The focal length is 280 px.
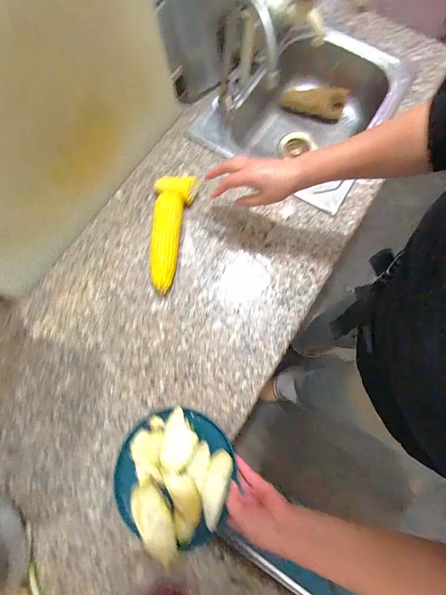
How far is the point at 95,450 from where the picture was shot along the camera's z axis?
0.49 meters

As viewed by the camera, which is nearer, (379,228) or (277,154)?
(277,154)

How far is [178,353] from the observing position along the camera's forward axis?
21.30 inches

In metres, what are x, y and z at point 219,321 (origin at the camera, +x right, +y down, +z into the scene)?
(-0.006, 0.048, 0.560)

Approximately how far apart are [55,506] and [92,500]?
61 mm

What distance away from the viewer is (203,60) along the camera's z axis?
67.3cm

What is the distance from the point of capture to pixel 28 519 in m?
0.46

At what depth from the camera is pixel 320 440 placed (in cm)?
111.9

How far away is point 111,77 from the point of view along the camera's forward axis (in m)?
0.52

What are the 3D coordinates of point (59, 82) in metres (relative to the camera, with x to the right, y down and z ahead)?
(-0.288, -0.379, 0.494)

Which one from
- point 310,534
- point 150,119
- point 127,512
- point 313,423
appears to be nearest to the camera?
point 310,534

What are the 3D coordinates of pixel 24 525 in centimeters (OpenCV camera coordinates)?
(-32.1, 37.0, 45.3)

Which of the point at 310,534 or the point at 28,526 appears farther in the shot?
the point at 28,526

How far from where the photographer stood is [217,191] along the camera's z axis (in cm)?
48.8

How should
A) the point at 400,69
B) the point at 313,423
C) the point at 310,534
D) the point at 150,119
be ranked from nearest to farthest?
the point at 310,534
the point at 150,119
the point at 400,69
the point at 313,423

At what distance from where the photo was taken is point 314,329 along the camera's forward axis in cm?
108.4

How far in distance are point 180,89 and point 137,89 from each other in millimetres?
118

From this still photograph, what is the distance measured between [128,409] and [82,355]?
13.6cm

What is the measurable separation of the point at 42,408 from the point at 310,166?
620 mm

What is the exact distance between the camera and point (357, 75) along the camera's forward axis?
73.9cm

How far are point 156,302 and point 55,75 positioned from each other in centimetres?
43.0

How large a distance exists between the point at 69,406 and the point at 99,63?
2.005 feet

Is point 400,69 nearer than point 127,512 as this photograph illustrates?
No
